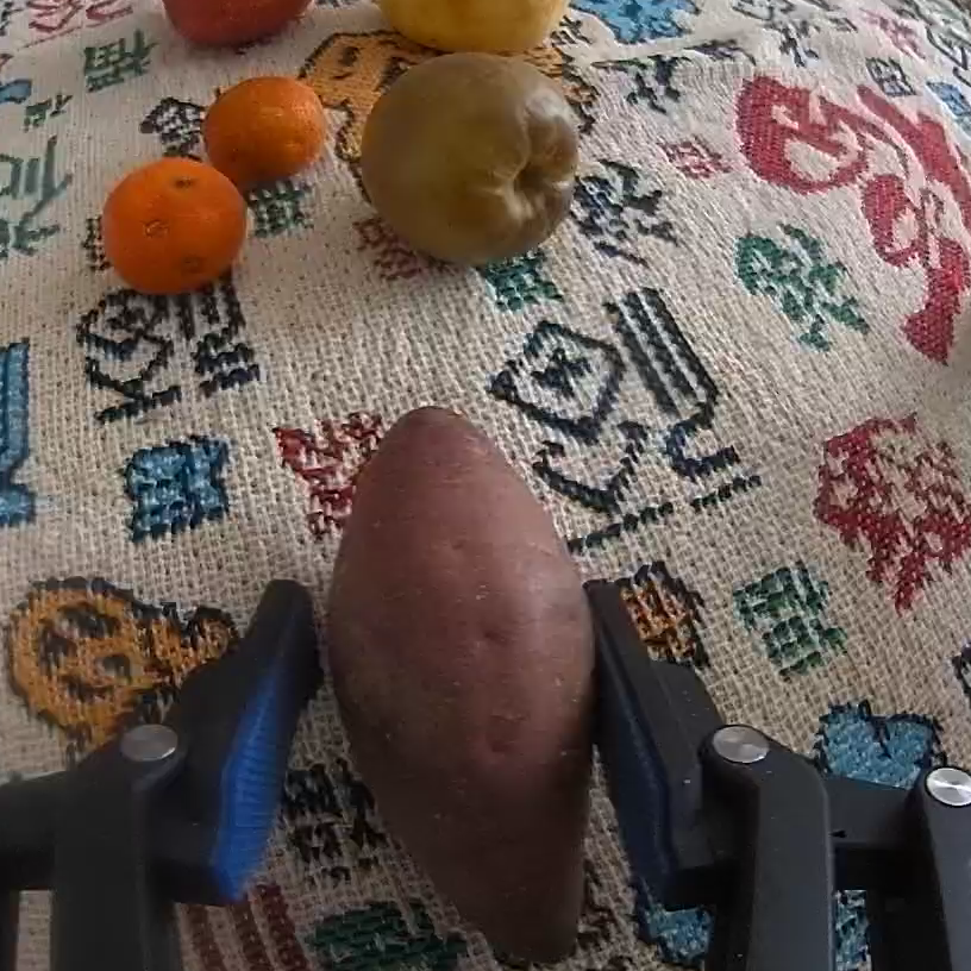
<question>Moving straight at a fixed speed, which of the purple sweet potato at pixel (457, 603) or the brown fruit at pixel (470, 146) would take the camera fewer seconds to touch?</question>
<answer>the purple sweet potato</answer>
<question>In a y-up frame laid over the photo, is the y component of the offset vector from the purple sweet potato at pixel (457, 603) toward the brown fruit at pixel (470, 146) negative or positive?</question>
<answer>positive</answer>
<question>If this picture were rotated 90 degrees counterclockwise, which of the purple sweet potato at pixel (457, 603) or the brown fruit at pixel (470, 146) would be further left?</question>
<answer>the brown fruit</answer>
